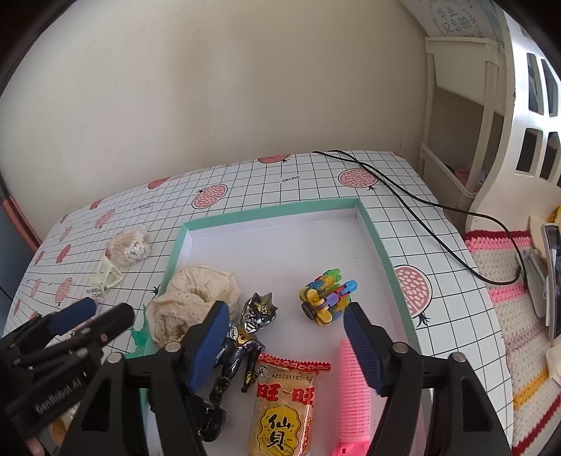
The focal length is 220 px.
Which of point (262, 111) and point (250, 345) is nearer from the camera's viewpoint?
point (250, 345)

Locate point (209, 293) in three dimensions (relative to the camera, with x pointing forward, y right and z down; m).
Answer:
(0.191, -0.070, 0.043)

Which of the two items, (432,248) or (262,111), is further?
(262,111)

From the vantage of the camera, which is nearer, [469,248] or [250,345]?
[250,345]

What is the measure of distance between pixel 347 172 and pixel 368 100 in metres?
0.197

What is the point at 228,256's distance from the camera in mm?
250

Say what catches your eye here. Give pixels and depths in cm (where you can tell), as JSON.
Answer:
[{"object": "tray", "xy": [369, 227], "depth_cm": 22.5}, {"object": "checked tablecloth", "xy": [267, 186], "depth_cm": 34.8}, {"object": "desk", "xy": [245, 186], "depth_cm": 35.9}, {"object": "black cable", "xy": [416, 199]}, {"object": "crocheted blanket", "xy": [508, 302]}, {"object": "snack packet", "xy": [284, 403], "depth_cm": 11.9}]

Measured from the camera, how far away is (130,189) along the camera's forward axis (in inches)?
18.39

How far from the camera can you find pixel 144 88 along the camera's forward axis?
0.325 metres

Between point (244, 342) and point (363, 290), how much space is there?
0.120 meters

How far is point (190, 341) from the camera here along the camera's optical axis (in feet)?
0.250

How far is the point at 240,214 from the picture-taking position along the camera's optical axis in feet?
0.860

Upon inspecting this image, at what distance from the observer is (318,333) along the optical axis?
6.96 inches

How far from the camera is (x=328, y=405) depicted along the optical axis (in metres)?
0.133

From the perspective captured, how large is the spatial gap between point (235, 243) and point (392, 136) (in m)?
0.432

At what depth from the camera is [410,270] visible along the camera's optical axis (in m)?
0.205

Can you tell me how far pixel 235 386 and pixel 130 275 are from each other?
0.227 m

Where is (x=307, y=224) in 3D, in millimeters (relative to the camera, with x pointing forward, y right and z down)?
(267, 29, -28)
